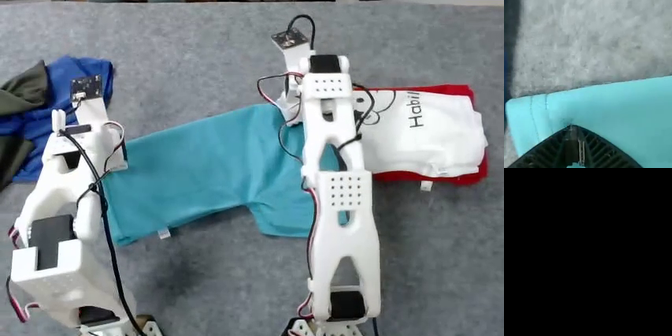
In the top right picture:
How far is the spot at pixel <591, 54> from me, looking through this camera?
about 12.4 cm
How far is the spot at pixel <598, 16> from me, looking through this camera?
about 12.2 cm
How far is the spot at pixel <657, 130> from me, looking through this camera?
about 12.0 cm
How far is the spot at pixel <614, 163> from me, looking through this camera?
about 9.5 cm
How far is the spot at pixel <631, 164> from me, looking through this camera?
about 9.3 cm
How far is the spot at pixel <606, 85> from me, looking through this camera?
about 11.9 cm
